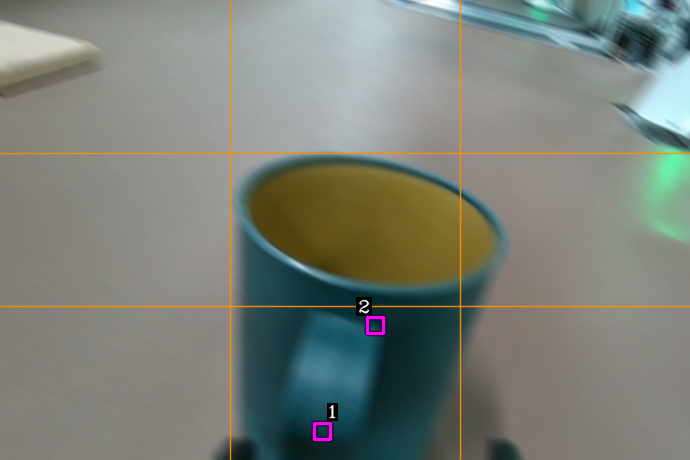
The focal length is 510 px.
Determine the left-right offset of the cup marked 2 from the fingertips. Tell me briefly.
Best guess: 0.3 cm right.

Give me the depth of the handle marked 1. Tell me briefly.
Roughly 11.1 cm.

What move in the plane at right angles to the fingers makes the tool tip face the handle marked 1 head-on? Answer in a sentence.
Shift it 0.8 cm left and 3.1 cm up.

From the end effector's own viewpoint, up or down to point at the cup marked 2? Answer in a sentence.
The gripper should go up.

